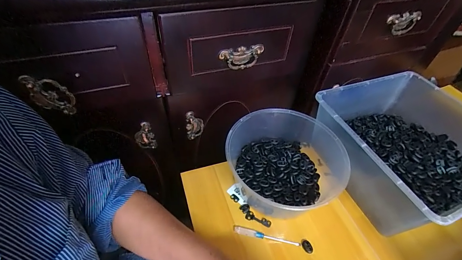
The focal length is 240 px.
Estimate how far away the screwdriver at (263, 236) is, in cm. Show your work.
Edges: (233, 228), (300, 245)
Real size parallel to the image plane ≈ 12.4 cm
Apparent size = √((300 - 233)² + (245 - 228)²) = 69 px
Distance = focal length × real size / apparent size = 240 × 12.4 / 69 = 43.1 cm
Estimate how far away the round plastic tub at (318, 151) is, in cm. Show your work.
Edges: (228, 163), (350, 163)
Real size parallel to the image plane ≈ 25.4 cm
Apparent size = 350 - 228 = 122 px
Distance = focal length × real size / apparent size = 240 × 25.4 / 122 = 50.0 cm
